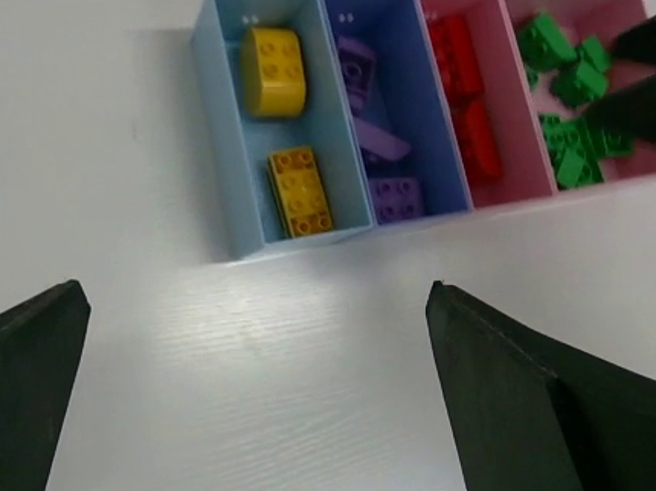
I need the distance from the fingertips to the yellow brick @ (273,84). 27.6 centimetres away.
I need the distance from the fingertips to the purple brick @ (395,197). 28.1 centimetres away.
